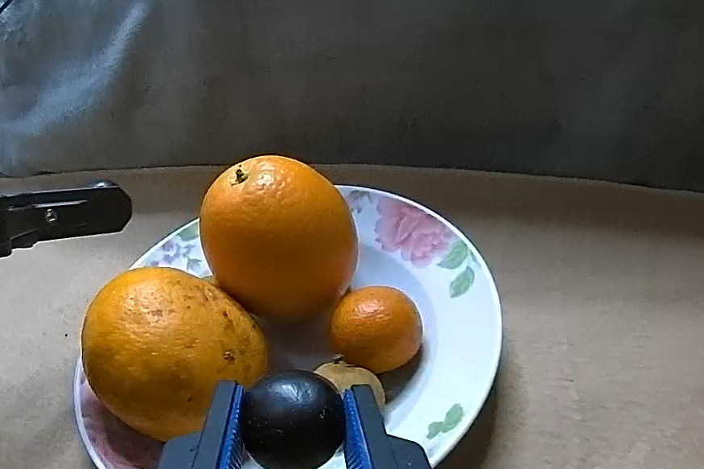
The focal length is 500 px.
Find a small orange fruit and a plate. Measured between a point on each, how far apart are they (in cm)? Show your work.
Small orange fruit: at (375, 325), depth: about 18.2 cm
Plate: at (411, 248), depth: about 22.2 cm
Offset across the image: about 3.9 cm
Depth offset = 22.2 - 18.2 = 4.0 cm
Total distance = sqrt(offset across the image^2 + depth offset^2) = sqrt(3.9^2 + 4.0^2) = 5.6 cm
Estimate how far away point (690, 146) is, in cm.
19.2
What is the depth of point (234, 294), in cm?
19.9
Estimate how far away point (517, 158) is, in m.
0.246
